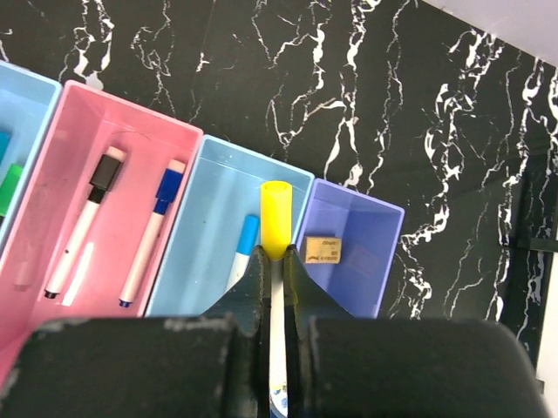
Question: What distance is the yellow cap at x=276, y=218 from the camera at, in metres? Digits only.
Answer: 0.13

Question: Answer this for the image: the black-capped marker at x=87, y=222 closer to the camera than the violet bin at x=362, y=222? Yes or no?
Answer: Yes.

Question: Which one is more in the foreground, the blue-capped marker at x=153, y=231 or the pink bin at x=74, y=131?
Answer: pink bin

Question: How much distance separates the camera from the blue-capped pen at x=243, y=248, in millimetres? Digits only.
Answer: 267

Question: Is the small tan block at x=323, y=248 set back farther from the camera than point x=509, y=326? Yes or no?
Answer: No.

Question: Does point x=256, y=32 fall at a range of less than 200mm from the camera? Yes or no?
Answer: No.

